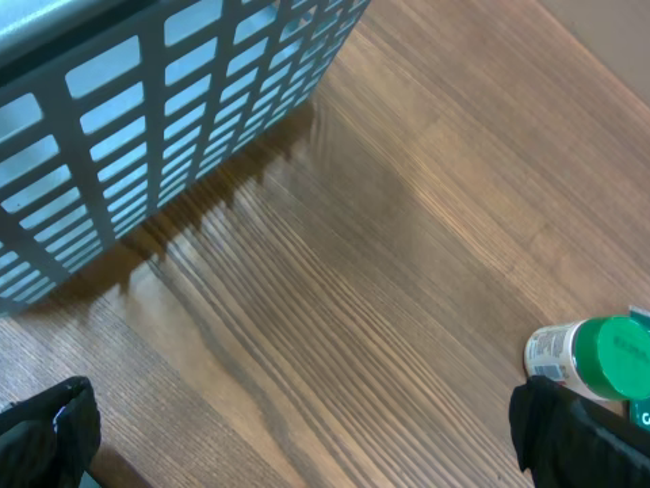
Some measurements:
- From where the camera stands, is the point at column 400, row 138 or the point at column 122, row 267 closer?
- The point at column 122, row 267
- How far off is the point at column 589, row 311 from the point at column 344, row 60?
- 37.0 centimetres
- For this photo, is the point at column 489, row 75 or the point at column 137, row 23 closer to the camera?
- The point at column 137, row 23
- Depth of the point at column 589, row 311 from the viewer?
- 46.4 centimetres
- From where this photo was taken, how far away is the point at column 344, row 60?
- 47.4 centimetres
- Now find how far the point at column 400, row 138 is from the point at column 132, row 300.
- 30.2 centimetres
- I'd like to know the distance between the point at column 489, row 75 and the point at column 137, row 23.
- 49.5 centimetres
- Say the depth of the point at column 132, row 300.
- 33.5 centimetres
